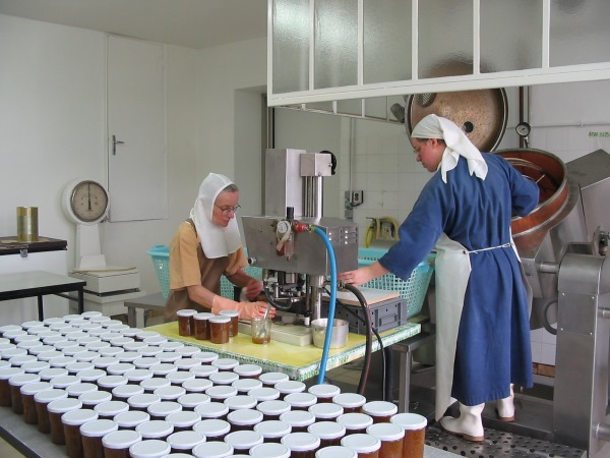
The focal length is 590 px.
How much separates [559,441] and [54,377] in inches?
81.2

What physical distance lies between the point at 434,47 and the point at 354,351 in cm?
147

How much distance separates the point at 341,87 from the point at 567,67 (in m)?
1.07

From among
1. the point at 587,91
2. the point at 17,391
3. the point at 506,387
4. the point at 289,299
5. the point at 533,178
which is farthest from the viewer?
the point at 587,91

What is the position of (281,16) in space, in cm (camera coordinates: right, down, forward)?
(-13, -113, 315)

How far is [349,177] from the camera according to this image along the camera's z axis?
16.5 feet

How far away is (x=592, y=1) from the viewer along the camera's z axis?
2.32 meters

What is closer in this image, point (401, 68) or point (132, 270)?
point (401, 68)

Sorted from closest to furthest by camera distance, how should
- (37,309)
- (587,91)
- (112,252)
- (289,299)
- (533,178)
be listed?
(289,299)
(533,178)
(587,91)
(37,309)
(112,252)

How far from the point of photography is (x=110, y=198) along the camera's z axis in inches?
227

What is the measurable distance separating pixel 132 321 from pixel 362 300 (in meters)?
1.75

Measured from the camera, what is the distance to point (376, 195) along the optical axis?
15.9 feet

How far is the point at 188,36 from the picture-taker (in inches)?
230

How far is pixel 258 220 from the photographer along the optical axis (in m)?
2.09

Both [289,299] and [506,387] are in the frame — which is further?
[506,387]

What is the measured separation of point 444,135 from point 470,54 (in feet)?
1.24

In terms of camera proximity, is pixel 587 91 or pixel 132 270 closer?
pixel 587 91

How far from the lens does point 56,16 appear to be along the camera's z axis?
5.09m

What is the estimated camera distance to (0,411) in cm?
153

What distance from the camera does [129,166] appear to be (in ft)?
19.4

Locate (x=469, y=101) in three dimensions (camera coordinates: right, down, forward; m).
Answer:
(0.88, -0.68, 3.18)

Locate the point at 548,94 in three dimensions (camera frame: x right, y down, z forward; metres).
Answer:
(1.57, -0.87, 3.84)

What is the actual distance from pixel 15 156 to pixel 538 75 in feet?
14.5
